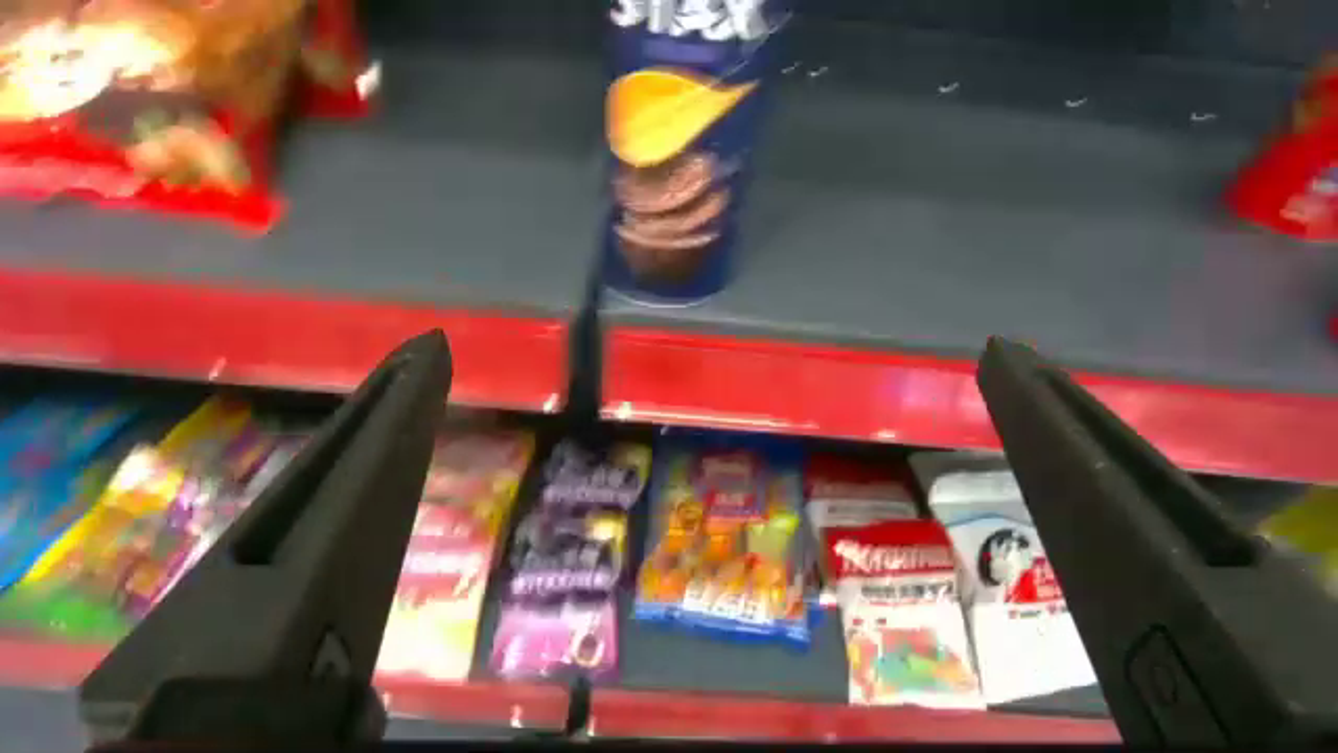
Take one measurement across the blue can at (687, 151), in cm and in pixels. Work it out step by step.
Physical size ≈ 5.5 cm
Endpoints: (609, 149), (752, 153)
Size in the image = sqrt((752 - 609)^2 + (153 - 149)^2) = 143 px
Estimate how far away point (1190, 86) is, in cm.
50.2
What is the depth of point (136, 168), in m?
0.32
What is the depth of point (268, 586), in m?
0.07
